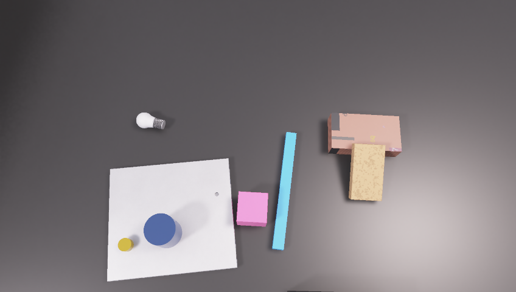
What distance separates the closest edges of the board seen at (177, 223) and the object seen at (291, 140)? Roughly 4.7cm
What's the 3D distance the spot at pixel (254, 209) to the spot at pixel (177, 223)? Roughly 9.7cm
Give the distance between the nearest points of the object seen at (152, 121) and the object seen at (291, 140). Roughly 17.2cm
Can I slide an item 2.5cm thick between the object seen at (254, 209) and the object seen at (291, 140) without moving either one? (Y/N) N
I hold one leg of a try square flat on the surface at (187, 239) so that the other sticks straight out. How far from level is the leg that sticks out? Roughly 90 degrees
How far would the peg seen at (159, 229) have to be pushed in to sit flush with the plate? Roughly 4.5cm
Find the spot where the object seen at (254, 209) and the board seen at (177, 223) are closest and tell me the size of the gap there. Roughly 0.4cm
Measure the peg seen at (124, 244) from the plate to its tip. Roughly 1.1cm
